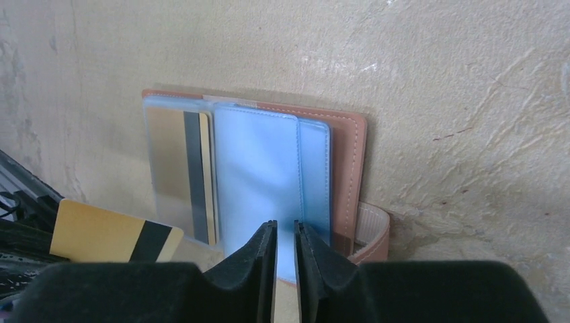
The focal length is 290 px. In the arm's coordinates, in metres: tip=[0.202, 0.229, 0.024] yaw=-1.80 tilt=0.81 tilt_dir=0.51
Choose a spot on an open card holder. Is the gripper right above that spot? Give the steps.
Open card holder: at (349, 155)
Where the gripper would land: (290, 215)
Error right in the image ≈ 0.028 m
Error up in the image ≈ 0.034 m
Image right, in the arm's axes = (cos(yaw), sin(yaw)) = (cos(-1.80), sin(-1.80)) = (-0.227, -0.974)
Image up, in the arm's axes = (-sin(yaw), cos(yaw)) = (0.974, -0.227)
Move = error right × image right + error up × image up = 0.028 × (-0.227, -0.974) + 0.034 × (0.974, -0.227) = (0.027, -0.035) m
New position = tip + move = (0.202, 0.229) + (0.027, -0.035) = (0.229, 0.194) m
Length of the move = √(0.027² + (-0.035)²) = 0.044 m
Lined up (within 0.02 m)? 0.044 ≥ 0.02, so no
